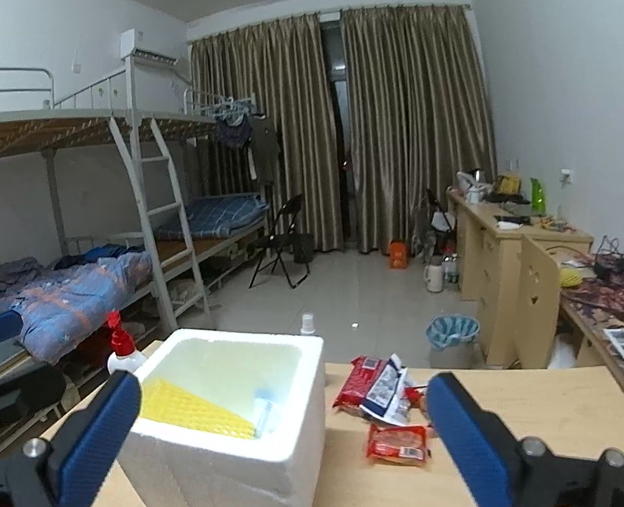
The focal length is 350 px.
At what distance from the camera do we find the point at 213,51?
350.3 centimetres

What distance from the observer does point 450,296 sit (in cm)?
252.8

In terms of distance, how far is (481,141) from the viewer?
3.09m

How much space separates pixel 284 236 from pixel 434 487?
2.92m

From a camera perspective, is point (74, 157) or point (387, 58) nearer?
point (74, 157)

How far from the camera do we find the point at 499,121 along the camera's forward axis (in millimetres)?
2814

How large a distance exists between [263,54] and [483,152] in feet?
8.43

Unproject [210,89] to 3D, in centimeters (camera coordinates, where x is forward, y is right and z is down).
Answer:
(365.2, -116.0, -197.8)

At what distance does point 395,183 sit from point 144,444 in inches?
136.98

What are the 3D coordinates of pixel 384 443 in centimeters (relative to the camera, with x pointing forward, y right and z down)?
(35.7, 9.0, 22.1)

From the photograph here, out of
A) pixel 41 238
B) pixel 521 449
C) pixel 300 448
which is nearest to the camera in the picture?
pixel 521 449

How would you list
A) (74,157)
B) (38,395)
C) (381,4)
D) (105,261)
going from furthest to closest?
1. (381,4)
2. (74,157)
3. (105,261)
4. (38,395)

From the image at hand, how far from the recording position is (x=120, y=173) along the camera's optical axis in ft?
9.03

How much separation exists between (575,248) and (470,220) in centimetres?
102.4

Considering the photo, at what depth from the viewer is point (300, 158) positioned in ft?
11.97

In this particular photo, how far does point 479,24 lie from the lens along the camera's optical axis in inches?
106.09

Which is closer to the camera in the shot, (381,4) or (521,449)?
(521,449)

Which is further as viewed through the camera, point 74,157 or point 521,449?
point 74,157

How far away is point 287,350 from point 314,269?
118.05 inches

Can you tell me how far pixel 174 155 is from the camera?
137.41 inches

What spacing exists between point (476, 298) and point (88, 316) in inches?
98.14

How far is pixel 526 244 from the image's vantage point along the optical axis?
3.150ft

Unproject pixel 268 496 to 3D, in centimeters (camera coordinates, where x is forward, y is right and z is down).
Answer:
(21.4, -3.0, 18.4)
